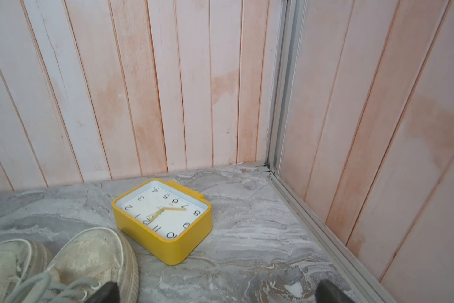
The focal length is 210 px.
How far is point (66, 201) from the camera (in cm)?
40.7
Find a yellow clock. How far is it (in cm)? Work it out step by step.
Location: (162, 213)
Edges: (140, 244), (184, 186)
Span in pixels = sqrt((184 - 140)^2 + (244 - 186)^2) = 73 px
True span: about 11.4 cm
Depth = focal length * true span / span in pixels = 210 * 11.4 / 73 = 32.8 cm
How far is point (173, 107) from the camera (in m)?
0.46
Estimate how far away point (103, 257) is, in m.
0.23
